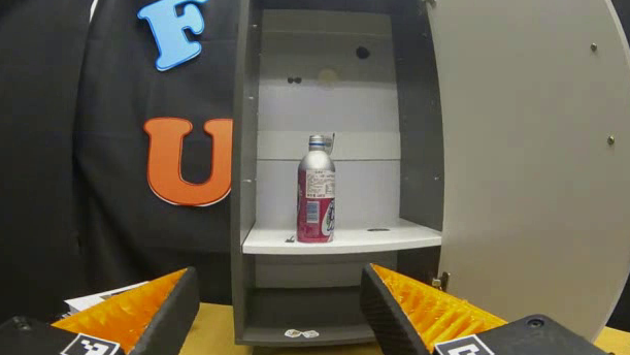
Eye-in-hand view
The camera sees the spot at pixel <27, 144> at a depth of 25 inches.
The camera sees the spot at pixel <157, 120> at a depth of 34 inches.
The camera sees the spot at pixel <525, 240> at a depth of 13 inches.
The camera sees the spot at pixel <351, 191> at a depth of 29 inches.
